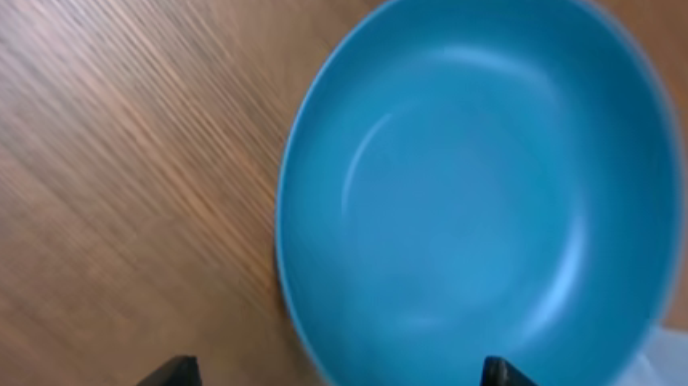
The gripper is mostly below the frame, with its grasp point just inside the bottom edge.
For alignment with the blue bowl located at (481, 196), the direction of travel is right.
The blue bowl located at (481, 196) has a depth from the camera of 26.4 cm.
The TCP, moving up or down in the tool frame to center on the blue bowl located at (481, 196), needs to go 4.3 cm down.
